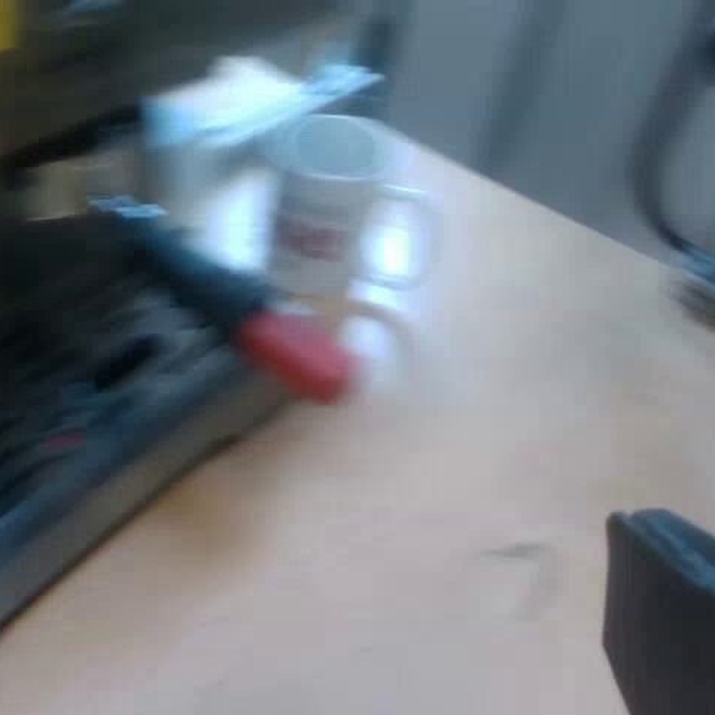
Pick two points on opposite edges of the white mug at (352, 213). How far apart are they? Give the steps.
Actual size: about 11.0 cm
Edge pixels: (352, 116), (352, 279)
Size in pixels = 279 - 116 = 163 px
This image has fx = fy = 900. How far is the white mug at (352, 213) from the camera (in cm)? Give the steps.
Depth = focal length * actual size / size in pixels = 900 * 11.0 / 163 = 60.7 cm
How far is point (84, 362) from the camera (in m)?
0.475
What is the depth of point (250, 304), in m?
0.365
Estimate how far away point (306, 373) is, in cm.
35.5
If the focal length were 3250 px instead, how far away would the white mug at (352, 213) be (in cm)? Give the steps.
Depth = focal length * actual size / size in pixels = 3250 * 11.0 / 163 = 219.3 cm
